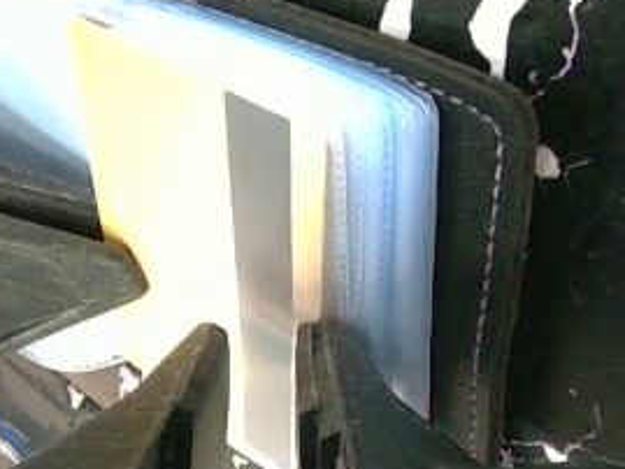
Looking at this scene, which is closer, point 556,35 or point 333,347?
point 556,35

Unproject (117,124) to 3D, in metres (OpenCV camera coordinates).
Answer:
(-0.033, -0.019, 0.155)

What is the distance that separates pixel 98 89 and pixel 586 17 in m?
0.08

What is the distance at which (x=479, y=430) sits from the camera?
14.2cm

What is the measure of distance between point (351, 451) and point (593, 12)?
55 mm

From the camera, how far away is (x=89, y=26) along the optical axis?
147 millimetres

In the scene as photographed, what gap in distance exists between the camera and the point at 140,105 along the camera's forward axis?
0.15 metres

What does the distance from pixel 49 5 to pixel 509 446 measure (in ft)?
0.36

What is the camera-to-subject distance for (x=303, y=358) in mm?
144

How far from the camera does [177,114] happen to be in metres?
0.14

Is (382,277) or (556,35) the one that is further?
(382,277)

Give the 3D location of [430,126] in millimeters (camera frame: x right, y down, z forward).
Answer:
(15, -14, 116)

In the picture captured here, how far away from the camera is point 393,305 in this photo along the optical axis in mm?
134

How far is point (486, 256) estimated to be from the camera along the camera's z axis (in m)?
0.12

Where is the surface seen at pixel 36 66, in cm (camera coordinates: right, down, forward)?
(-5.2, -3.2, 17.3)

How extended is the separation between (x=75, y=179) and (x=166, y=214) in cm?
3.5

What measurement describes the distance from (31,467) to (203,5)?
79mm

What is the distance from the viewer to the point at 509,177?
0.12 m

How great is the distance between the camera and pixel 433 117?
0.380ft

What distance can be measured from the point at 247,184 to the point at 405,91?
3.5 cm
